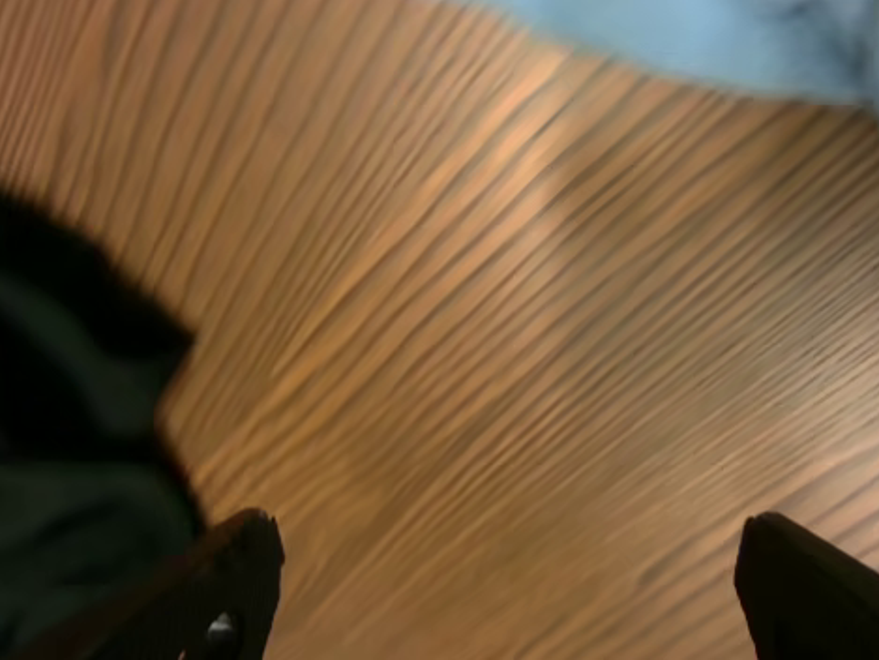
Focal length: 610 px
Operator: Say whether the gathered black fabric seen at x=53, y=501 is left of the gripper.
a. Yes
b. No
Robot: a.
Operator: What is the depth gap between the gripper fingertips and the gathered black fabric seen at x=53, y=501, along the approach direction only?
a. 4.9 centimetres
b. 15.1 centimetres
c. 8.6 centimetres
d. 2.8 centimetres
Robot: b.
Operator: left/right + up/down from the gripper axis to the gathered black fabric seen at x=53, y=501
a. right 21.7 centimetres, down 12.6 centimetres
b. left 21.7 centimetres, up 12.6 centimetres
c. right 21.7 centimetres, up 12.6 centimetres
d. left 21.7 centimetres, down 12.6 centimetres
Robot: d.
